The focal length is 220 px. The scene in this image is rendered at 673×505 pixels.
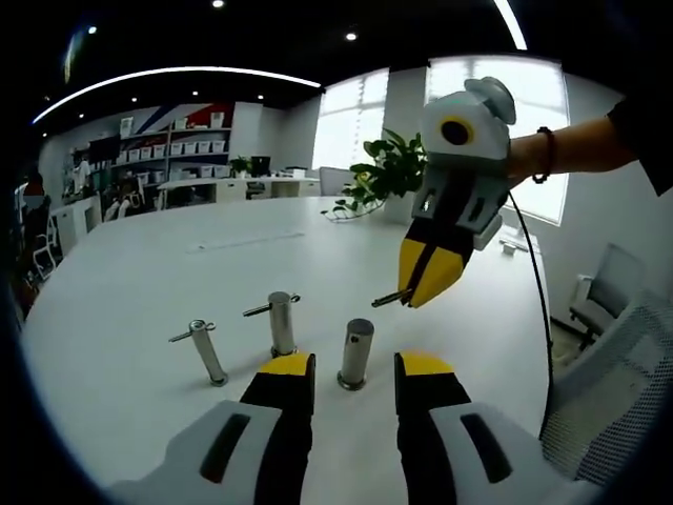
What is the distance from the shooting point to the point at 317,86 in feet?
12.013

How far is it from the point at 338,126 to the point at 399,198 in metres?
3.775

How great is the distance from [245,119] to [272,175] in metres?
2.425

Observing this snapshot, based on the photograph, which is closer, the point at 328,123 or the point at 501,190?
the point at 501,190

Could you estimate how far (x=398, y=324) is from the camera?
0.262 meters

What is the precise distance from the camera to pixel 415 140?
730 millimetres

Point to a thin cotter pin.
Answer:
(387, 301)

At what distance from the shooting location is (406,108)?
2525 mm

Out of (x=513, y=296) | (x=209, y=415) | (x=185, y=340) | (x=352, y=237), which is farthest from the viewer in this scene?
(x=352, y=237)

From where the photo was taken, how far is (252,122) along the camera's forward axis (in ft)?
14.876

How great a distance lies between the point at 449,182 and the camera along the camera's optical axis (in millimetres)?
174

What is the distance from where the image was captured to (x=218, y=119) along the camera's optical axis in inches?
150.40

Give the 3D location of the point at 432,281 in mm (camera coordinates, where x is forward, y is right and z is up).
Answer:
(146, 57, -18)

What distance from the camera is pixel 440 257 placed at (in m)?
0.149

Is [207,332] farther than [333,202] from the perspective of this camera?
No

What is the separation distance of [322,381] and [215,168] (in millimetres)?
5439

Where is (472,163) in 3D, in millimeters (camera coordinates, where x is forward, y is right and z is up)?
(153, 102, 77)

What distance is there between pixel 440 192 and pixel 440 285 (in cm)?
8.2
